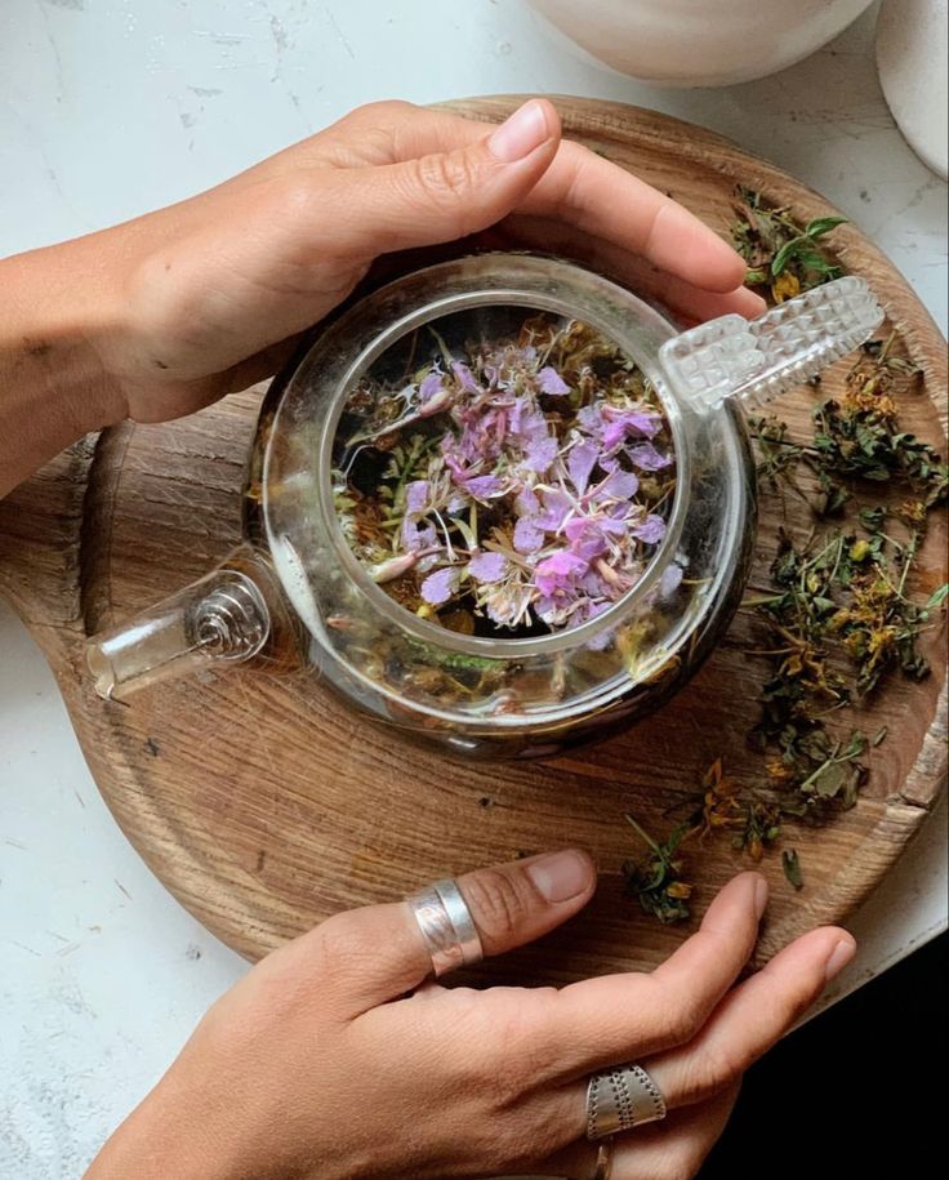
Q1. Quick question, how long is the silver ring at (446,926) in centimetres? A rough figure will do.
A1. 2 cm

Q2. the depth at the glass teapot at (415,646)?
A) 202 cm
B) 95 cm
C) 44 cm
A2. C) 44 cm

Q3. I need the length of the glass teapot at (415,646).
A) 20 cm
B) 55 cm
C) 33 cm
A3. A) 20 cm

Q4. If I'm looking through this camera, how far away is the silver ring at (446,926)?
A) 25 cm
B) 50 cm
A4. B) 50 cm

